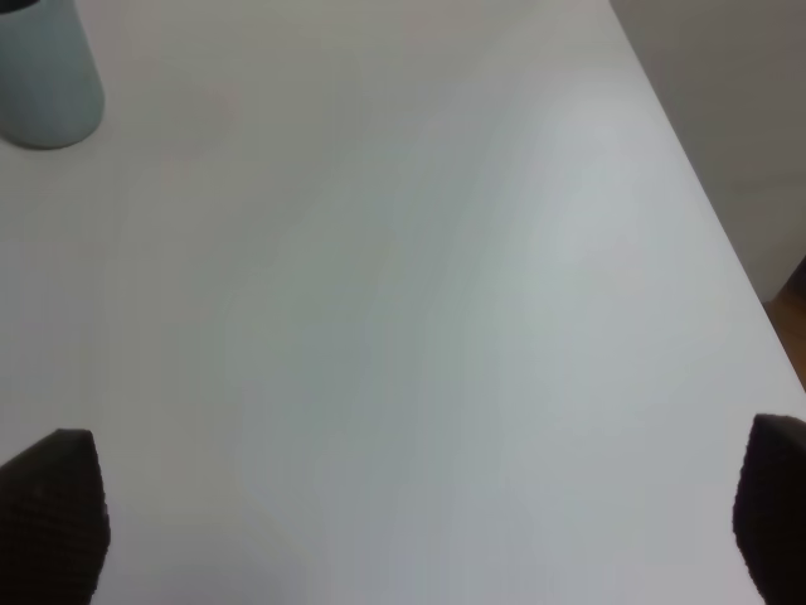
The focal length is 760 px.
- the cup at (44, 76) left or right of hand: Left
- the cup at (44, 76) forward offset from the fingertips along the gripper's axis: 0.310 metres
